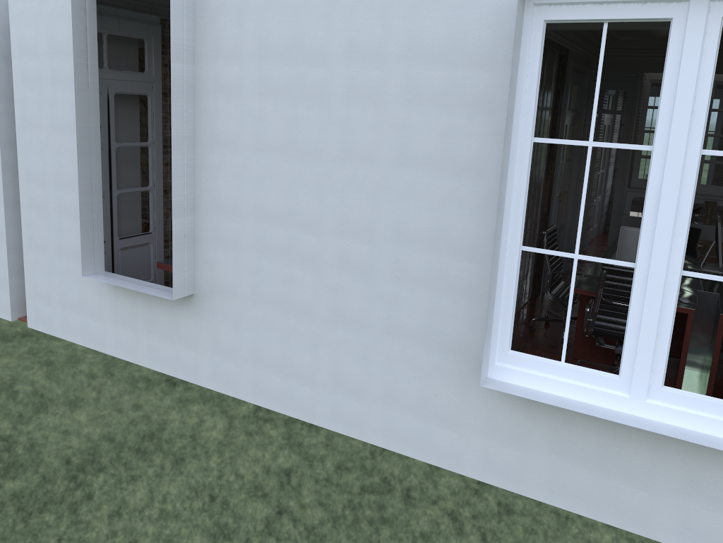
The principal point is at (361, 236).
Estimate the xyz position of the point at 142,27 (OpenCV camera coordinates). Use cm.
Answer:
(-201, -192, 574)

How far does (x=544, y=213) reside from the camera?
7.06 meters

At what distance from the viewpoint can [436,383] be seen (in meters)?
3.66

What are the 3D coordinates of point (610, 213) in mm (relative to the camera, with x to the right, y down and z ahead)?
(4693, -439, 11788)

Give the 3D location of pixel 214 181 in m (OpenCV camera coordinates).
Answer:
(-1.00, -0.37, 4.25)

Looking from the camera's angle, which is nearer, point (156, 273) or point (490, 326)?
point (490, 326)

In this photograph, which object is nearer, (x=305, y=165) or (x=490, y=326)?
(x=490, y=326)

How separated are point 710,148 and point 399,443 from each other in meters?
6.27

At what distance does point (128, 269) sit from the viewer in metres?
6.04

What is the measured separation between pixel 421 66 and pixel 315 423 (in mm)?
2377

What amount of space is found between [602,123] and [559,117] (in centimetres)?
313

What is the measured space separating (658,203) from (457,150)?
104 centimetres

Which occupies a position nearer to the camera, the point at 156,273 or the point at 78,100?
the point at 78,100

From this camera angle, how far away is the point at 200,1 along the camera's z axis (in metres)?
4.07

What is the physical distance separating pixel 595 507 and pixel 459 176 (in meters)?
1.90

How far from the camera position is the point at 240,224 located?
4198mm

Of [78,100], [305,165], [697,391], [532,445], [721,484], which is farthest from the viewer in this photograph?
[697,391]

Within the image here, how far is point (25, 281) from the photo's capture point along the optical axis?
5.49 metres

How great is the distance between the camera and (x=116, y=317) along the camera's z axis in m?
4.96

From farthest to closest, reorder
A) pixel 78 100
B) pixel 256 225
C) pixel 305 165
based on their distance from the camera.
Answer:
pixel 78 100
pixel 256 225
pixel 305 165

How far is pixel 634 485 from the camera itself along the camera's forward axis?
10.5 feet

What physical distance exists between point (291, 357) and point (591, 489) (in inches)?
77.3

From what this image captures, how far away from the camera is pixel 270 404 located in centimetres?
431
